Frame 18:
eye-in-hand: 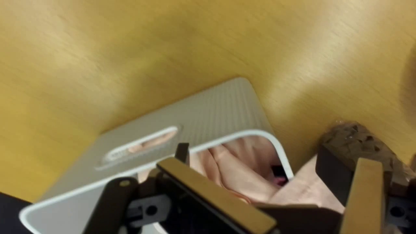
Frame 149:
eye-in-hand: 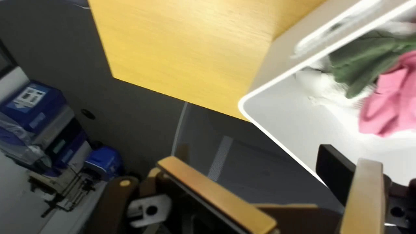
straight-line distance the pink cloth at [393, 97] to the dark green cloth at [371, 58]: 6.1 cm
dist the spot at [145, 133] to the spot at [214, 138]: 121.1 cm
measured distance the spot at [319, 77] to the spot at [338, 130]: 16.7 cm
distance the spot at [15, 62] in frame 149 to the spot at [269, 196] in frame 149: 380.2 cm
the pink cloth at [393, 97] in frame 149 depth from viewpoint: 32.4 cm
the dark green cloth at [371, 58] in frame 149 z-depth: 32.2 cm
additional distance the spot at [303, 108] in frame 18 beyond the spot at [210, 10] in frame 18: 6.2 cm
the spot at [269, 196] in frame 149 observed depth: 261.8 cm
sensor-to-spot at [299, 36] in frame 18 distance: 30.2 cm
